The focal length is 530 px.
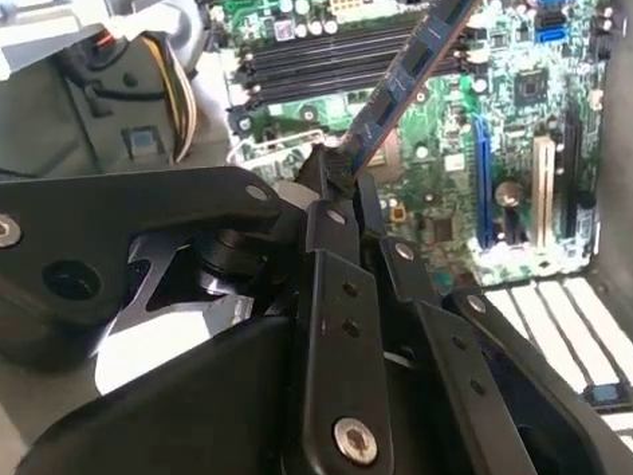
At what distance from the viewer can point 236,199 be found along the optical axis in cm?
10.7

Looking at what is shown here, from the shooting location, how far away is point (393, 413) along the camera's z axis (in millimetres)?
81

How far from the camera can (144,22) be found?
22.6 cm

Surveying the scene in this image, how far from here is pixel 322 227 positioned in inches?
4.71

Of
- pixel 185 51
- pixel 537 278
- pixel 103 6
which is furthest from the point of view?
pixel 537 278

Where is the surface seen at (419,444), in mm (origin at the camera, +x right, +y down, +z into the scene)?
(15, 29, 77)

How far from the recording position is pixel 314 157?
0.515 feet

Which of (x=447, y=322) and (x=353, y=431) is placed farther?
(x=447, y=322)

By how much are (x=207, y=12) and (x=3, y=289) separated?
11.59 inches

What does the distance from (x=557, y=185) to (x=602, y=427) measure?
0.315 metres

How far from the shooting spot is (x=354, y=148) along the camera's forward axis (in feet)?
0.520

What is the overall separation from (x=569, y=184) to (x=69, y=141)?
1.137 ft

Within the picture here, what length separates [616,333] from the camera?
0.362 m

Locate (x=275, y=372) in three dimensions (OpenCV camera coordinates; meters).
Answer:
(-0.006, 0.020, 0.078)

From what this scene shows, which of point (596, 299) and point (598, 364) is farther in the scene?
point (596, 299)

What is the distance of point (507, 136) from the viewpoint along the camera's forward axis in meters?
0.358

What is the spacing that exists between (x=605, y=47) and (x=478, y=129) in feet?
0.295

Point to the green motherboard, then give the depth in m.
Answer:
[522, 89], 0.340 m

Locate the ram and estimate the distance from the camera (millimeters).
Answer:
(421, 48), 148 millimeters
